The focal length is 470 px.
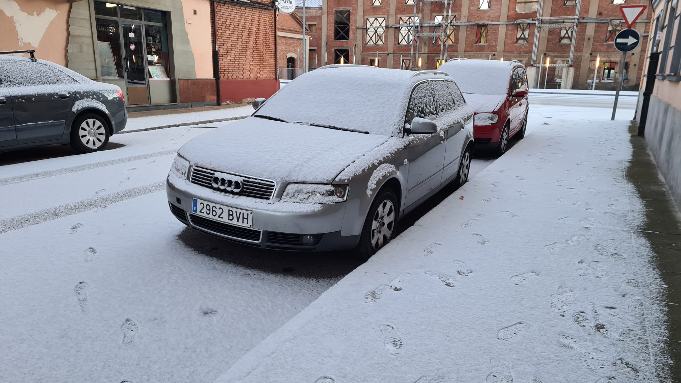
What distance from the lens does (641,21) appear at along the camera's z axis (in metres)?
36.6

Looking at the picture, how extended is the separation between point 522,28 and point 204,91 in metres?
32.3

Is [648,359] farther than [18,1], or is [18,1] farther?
[18,1]

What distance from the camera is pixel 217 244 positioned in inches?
157

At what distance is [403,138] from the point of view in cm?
408

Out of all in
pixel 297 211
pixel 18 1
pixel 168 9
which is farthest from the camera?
pixel 168 9

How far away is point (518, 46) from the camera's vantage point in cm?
3984

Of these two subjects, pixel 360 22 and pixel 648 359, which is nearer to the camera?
pixel 648 359

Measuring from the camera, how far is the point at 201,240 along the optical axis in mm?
4066

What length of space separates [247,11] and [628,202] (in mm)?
15876

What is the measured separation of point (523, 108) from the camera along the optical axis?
33.0 feet

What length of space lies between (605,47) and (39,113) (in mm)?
40889

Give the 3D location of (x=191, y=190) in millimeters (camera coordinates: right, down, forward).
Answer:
(-1131, -6, 3531)

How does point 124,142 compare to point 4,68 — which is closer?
point 4,68

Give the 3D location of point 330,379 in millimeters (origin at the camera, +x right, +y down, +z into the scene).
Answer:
(-48, 879, 2178)

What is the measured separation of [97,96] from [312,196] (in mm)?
6227

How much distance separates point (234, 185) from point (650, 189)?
5.30 m

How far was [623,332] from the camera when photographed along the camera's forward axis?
2625 millimetres

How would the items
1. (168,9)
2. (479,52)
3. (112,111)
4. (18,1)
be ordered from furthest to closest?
(479,52) > (168,9) > (18,1) > (112,111)

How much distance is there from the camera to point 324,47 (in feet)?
159

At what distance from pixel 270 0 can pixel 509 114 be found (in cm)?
1311

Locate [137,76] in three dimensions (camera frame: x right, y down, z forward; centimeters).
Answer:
(-645, -364, 1477)

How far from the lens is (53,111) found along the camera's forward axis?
720 cm
